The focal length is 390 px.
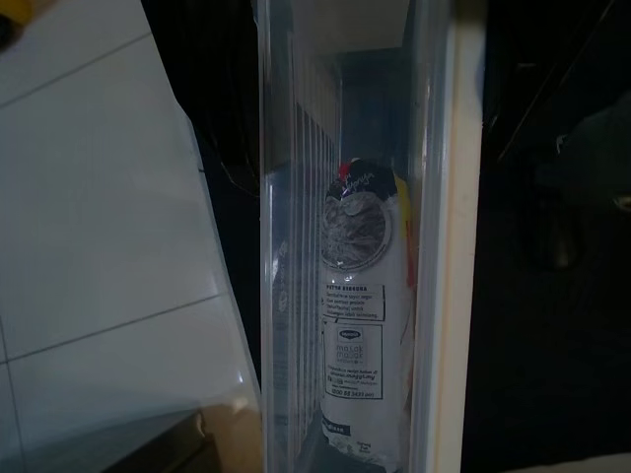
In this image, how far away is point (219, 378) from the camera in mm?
749

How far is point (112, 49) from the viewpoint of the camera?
85.0 centimetres

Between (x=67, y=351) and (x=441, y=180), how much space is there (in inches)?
40.40

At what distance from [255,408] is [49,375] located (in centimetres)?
53.9

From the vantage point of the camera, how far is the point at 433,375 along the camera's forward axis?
94mm

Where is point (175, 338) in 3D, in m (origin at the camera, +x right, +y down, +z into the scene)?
(-0.283, 0.195, 0.784)

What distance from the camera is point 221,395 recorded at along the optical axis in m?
0.75

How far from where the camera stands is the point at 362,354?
0.12m

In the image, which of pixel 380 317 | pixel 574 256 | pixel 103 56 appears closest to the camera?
pixel 380 317

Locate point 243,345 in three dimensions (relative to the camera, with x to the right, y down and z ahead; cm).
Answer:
(-13.6, 19.4, 73.1)

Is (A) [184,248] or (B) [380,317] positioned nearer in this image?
(B) [380,317]

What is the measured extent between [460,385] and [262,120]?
0.268 ft

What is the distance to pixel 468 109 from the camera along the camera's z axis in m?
0.07

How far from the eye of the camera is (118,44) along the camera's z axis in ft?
2.77

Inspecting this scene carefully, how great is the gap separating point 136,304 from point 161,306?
2.52 inches

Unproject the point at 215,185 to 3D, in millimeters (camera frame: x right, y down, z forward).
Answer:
(-192, -107, 748)

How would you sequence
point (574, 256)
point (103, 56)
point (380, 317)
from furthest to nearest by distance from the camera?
1. point (103, 56)
2. point (574, 256)
3. point (380, 317)

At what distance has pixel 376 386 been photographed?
0.382 ft

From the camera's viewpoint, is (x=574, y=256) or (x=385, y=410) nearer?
(x=385, y=410)

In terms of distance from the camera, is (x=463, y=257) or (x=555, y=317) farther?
(x=555, y=317)

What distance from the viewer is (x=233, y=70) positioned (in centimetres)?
7.4

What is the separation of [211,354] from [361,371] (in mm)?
694

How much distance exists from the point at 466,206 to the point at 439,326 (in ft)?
0.09
